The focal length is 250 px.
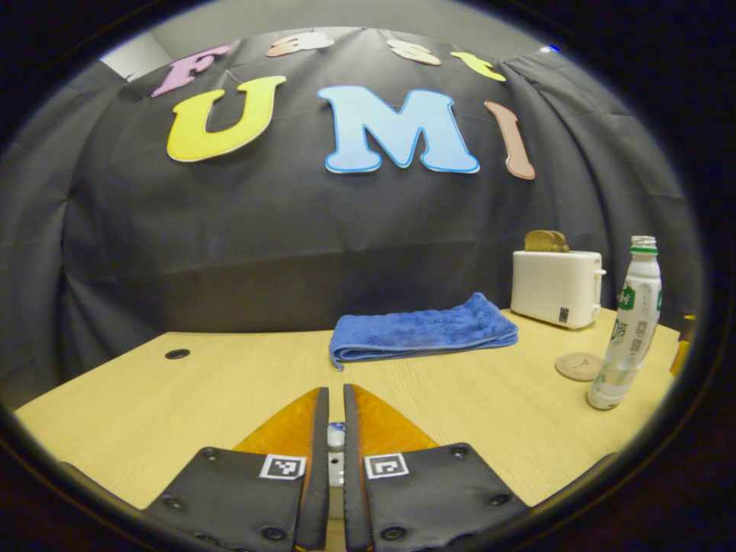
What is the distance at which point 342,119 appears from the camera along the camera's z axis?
0.473 m

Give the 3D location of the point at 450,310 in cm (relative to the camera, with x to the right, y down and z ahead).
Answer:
(20.1, 9.1, 56.3)

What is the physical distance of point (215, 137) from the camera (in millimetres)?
420

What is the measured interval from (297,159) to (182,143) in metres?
0.329

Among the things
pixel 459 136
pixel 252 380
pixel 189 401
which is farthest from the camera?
pixel 459 136

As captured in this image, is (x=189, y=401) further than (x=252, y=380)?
No

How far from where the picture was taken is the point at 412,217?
0.525m

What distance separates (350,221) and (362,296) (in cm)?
18.7

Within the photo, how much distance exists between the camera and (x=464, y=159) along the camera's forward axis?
525mm

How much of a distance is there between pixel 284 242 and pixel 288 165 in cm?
20.1

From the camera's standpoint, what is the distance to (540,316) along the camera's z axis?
457 millimetres

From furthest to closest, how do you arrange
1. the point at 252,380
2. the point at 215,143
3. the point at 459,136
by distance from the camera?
1. the point at 459,136
2. the point at 215,143
3. the point at 252,380

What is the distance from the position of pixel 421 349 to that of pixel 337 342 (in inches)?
5.74

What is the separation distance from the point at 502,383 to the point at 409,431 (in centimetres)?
27.2

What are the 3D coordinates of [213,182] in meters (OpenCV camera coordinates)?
(-0.342, -0.249, 0.439)

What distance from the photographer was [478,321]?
0.435 metres

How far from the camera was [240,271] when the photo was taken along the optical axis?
484 millimetres

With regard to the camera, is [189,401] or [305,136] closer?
[189,401]

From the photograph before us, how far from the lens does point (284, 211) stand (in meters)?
0.481

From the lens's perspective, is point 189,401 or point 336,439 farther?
point 189,401

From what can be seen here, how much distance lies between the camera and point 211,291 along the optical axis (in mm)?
486

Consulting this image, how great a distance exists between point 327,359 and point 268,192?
0.408 meters

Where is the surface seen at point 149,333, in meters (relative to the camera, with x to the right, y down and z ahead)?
(-0.620, 0.190, 0.474)
